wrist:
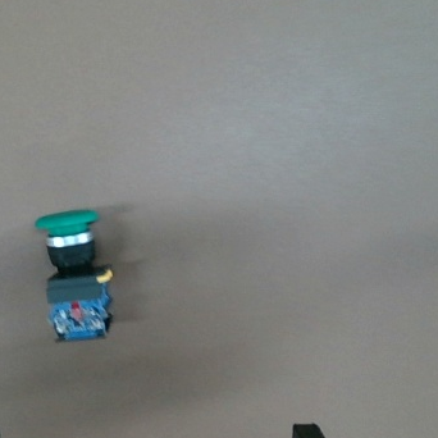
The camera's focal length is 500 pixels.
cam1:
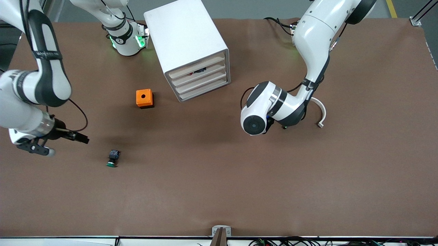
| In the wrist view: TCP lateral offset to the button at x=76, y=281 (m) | 0.053 to the left |
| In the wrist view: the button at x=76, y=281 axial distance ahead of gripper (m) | 0.154 |
